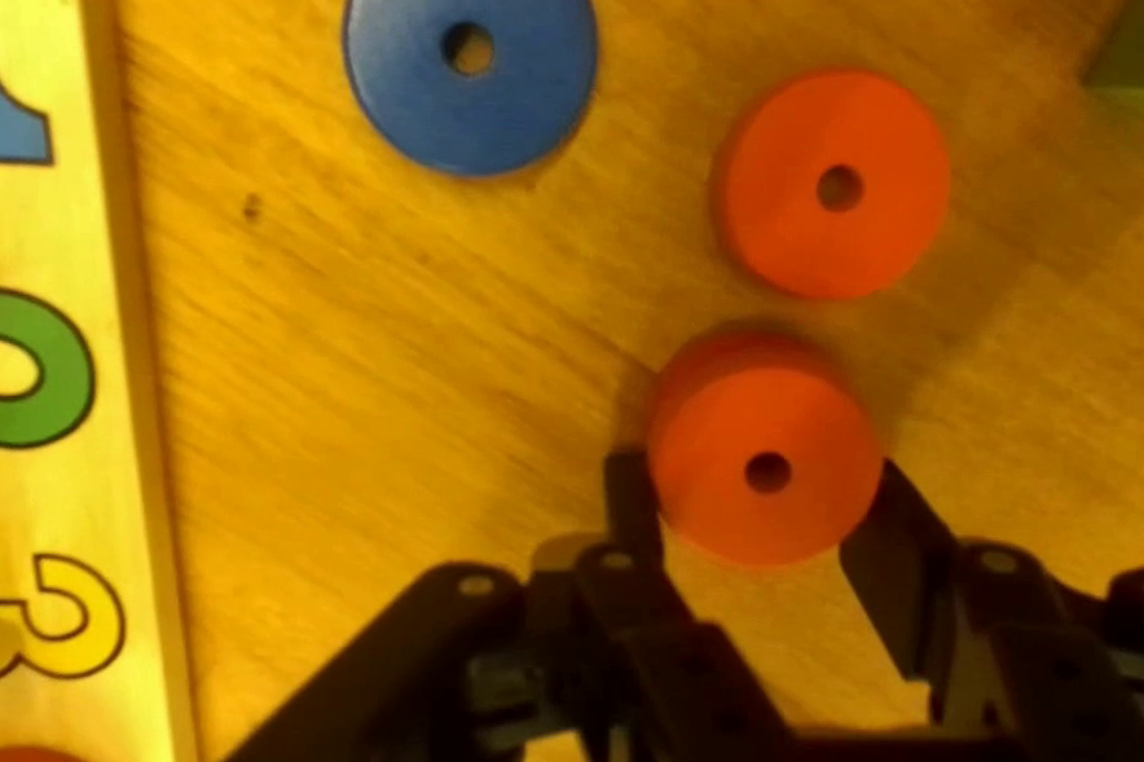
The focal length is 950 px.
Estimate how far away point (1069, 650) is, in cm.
10.0
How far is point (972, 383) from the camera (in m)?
0.17
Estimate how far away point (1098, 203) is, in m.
0.16
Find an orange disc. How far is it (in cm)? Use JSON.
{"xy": [832, 166], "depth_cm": 14.8}
